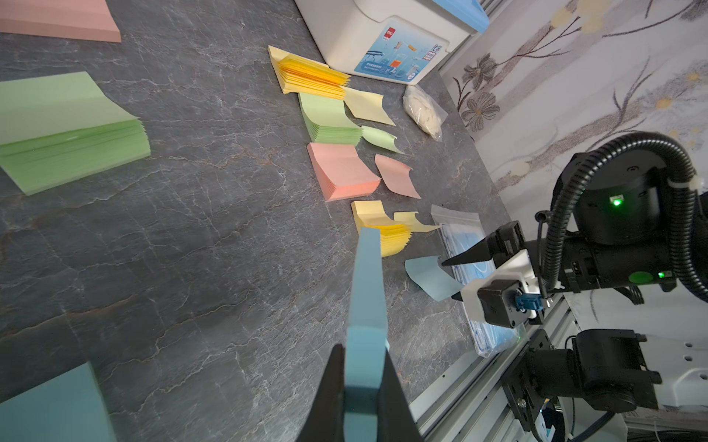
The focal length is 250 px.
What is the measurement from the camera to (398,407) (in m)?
0.063

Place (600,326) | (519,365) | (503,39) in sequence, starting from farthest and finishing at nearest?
(503,39)
(600,326)
(519,365)

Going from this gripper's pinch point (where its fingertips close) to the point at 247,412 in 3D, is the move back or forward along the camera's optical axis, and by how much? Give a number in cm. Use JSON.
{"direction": "forward", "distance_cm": 9.3}

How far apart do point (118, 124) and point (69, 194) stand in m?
0.058

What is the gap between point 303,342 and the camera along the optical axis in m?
0.232

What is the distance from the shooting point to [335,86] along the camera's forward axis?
386 mm

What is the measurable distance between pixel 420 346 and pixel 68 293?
0.325 meters

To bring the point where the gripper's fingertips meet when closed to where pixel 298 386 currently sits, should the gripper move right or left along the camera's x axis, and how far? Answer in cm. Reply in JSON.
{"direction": "left", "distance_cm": 5.4}

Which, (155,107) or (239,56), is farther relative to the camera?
(239,56)

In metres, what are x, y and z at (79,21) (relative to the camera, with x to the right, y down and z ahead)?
(-0.243, -0.160, 0.214)

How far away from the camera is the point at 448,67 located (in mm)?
837

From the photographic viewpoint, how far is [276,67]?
336mm

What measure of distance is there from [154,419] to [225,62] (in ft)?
1.088

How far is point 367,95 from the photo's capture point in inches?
18.03

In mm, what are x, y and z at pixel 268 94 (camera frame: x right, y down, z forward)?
(-118, -152, 320)

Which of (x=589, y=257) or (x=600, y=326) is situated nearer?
(x=589, y=257)

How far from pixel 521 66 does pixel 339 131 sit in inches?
25.70

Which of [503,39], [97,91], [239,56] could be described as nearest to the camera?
[97,91]

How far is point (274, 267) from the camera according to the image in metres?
0.242

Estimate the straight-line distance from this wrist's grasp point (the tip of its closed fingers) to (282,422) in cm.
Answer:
16.0

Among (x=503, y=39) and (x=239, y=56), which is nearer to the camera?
(x=239, y=56)

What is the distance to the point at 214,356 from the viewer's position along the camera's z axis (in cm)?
19.0

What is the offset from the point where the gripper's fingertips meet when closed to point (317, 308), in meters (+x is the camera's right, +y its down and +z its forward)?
(-0.043, 0.035, 0.157)

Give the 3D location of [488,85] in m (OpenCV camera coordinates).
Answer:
(0.391, -0.382, 0.751)

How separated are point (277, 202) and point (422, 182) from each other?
0.285 metres

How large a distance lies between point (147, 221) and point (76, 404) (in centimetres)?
11.3

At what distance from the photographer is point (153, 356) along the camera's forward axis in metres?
0.171
